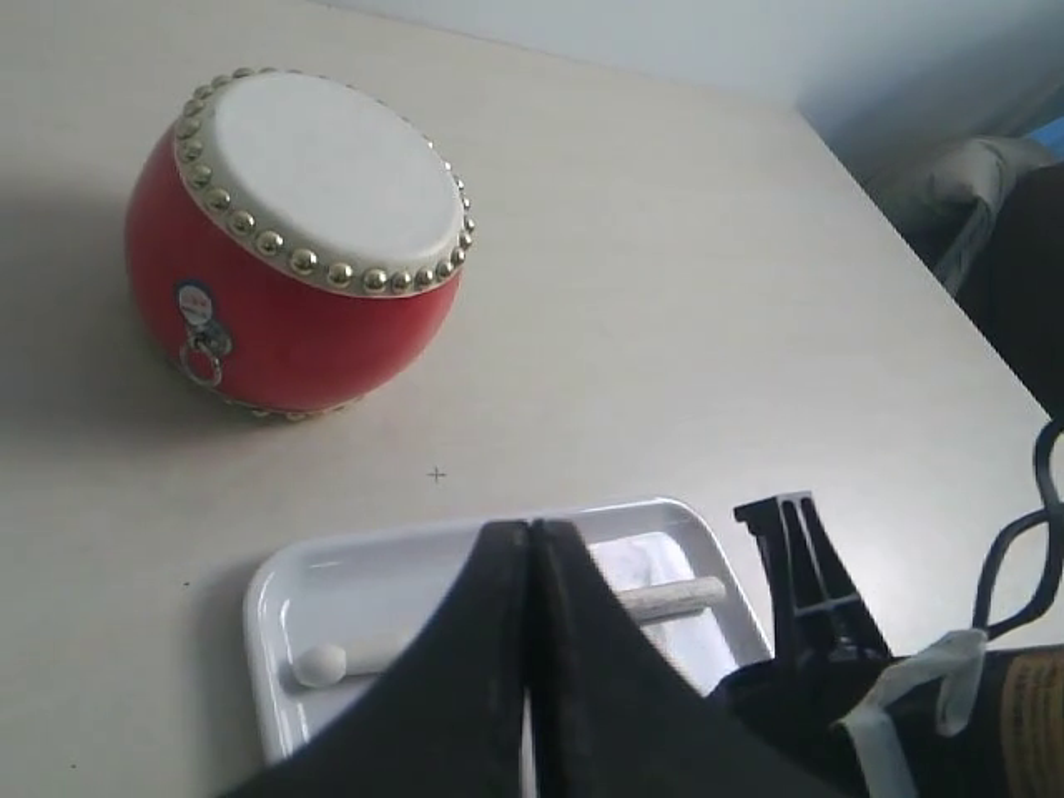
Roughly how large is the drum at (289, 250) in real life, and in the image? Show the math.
Physical size ≈ 14.6 cm
Edge pixels: (218, 393), (367, 96)
Size in the image = √((367 - 218)² + (393 - 96)²) = 332 px
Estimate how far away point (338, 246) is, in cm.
30.2
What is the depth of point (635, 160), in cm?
71.7
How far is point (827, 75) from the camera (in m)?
0.976
